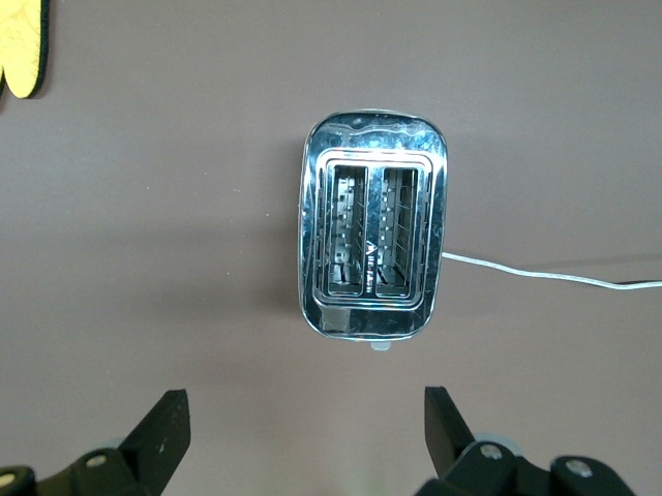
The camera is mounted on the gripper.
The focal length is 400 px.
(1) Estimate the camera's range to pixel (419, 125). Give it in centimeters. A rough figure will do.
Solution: Around 41 cm.
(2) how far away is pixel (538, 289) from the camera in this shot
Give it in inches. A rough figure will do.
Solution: It's 25 in away.
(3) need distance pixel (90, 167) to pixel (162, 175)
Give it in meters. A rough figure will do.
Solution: Somewhere around 0.11 m.
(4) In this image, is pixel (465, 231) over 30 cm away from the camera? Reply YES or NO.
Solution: YES
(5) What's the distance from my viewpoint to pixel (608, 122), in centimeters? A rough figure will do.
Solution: Around 58 cm.
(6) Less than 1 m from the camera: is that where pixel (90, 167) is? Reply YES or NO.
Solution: YES
